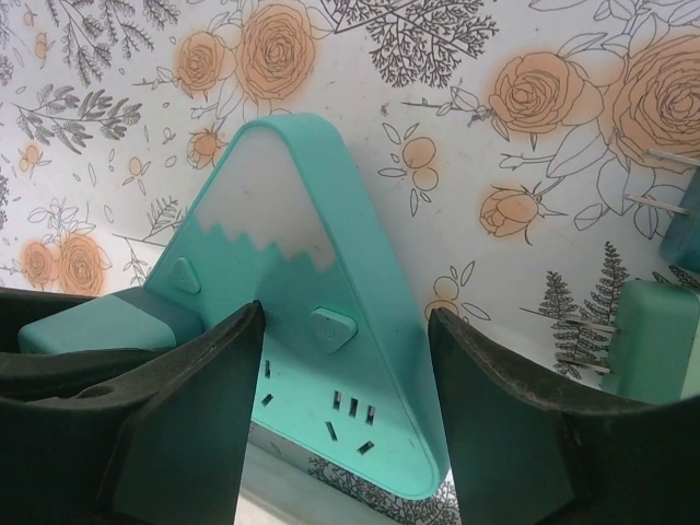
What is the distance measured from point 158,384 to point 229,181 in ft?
0.250

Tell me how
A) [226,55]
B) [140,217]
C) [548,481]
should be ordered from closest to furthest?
[548,481] → [226,55] → [140,217]

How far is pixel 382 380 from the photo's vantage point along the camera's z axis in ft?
0.433

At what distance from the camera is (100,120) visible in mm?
231

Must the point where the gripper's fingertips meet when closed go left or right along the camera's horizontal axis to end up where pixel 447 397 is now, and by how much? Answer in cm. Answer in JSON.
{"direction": "right", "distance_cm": 2.9}

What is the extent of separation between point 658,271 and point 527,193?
4.7 centimetres

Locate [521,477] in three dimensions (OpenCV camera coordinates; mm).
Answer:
(27, 35, 68)

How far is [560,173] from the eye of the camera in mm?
142

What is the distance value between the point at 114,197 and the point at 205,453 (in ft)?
0.623

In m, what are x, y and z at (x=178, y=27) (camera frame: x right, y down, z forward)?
(-0.082, -0.110, 0.202)

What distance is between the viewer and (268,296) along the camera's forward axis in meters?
0.146

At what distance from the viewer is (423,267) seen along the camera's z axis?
0.165 meters

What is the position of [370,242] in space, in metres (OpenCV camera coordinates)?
(0.006, -0.006, 0.139)

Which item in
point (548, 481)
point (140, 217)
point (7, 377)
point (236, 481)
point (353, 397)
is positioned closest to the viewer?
point (548, 481)

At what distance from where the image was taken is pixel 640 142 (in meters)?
0.132

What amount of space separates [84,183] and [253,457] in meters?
0.178

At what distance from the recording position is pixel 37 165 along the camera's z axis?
0.259m

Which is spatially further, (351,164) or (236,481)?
(351,164)

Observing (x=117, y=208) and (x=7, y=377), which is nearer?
(x=7, y=377)

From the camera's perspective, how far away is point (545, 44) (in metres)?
0.139

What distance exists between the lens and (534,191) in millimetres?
146

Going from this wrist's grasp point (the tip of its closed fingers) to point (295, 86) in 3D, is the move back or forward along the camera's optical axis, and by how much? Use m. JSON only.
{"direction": "forward", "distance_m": 0.030}

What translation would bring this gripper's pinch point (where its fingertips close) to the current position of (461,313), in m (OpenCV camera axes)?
(0.042, 0.001, 0.012)

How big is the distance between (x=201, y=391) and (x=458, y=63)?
0.441 ft

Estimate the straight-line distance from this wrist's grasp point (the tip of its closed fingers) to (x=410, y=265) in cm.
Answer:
3.5

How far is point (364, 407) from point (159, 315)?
0.271ft

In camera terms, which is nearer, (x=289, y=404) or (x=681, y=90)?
(x=681, y=90)
